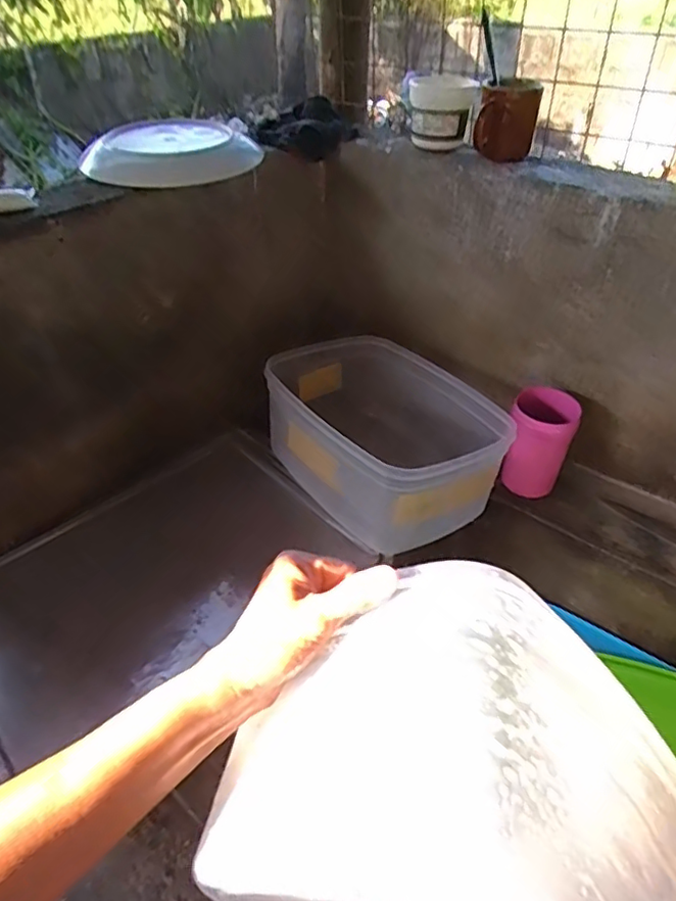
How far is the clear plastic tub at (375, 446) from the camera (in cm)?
84.8
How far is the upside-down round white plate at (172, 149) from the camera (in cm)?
81.5
